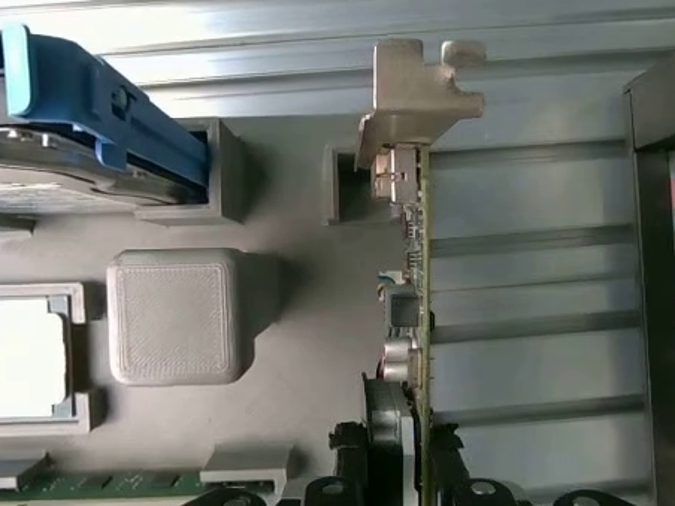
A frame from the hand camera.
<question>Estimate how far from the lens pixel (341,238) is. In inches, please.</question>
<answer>10.4</answer>
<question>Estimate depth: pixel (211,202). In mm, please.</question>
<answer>226</answer>
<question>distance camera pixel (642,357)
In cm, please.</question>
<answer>26.3</answer>
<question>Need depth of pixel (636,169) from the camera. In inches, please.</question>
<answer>9.8</answer>
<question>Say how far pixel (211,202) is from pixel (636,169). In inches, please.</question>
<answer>7.0</answer>
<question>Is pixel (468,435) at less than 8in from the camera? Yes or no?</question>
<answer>no</answer>
